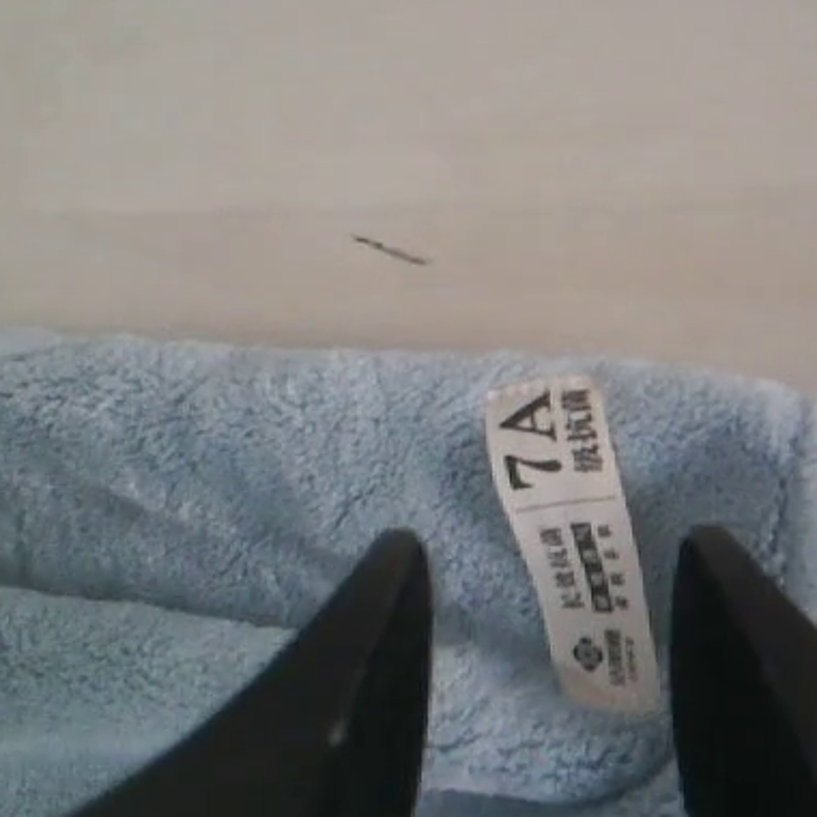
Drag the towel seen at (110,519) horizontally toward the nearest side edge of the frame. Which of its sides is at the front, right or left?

Left

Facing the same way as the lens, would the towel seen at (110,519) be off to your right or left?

Left

